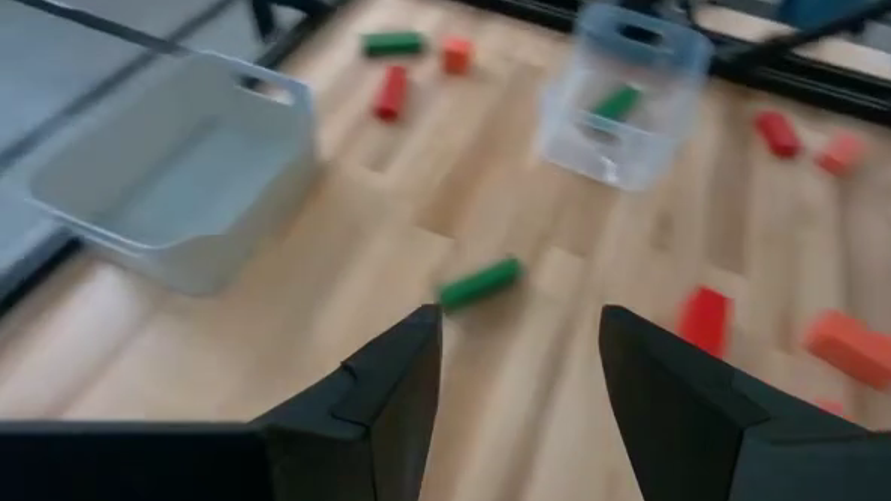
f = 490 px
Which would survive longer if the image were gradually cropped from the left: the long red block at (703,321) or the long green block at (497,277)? the long red block
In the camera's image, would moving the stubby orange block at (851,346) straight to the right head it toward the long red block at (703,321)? no
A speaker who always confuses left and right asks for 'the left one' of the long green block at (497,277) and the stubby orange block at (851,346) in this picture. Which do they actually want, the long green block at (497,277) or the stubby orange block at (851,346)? the stubby orange block
